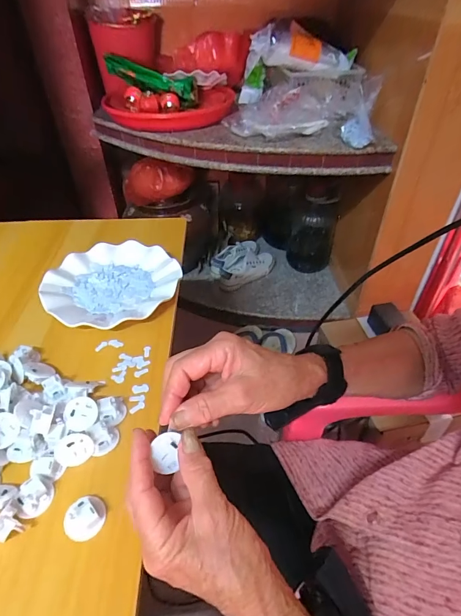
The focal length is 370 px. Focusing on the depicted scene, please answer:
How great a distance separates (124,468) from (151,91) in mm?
974

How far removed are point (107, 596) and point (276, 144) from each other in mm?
839

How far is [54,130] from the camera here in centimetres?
109.9

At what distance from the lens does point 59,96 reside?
3.442 ft

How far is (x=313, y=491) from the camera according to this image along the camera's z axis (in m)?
0.416

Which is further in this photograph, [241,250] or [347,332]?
[241,250]

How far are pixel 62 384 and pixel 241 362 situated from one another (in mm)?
218

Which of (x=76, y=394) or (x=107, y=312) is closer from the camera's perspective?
(x=76, y=394)

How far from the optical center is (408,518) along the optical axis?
31.6 cm

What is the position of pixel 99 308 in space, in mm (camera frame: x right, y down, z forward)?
(-178, 1, 500)

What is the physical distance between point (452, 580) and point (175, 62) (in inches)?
49.19

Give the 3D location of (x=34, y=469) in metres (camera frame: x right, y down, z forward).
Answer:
(-0.176, 0.144, 0.330)

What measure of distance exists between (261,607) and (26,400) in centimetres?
28.8

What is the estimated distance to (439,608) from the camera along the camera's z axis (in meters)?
0.266

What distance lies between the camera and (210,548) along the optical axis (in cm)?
24.3

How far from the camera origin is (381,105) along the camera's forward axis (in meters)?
0.926

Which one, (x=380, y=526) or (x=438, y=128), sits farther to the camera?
(x=438, y=128)

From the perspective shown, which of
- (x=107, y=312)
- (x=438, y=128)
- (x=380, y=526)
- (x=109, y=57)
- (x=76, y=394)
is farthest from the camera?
(x=109, y=57)

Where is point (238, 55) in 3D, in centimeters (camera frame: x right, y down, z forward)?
(2.2, -72.2, 105.3)

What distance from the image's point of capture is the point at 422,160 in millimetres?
823

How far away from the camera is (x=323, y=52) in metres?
0.885

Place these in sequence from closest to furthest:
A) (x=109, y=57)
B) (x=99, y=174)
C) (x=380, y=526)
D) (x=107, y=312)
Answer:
1. (x=380, y=526)
2. (x=107, y=312)
3. (x=109, y=57)
4. (x=99, y=174)

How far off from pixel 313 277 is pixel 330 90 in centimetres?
62.4
